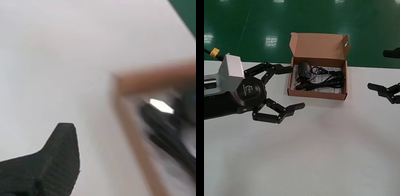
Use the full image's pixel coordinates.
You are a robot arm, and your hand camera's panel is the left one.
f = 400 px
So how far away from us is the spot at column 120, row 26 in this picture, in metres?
0.673 m

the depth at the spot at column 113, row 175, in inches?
18.9 in

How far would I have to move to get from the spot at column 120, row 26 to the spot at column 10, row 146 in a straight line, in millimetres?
281 mm

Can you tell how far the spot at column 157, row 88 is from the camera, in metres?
0.534 m

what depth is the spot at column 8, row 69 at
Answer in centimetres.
58.6 cm

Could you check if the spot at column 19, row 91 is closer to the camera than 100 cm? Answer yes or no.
yes

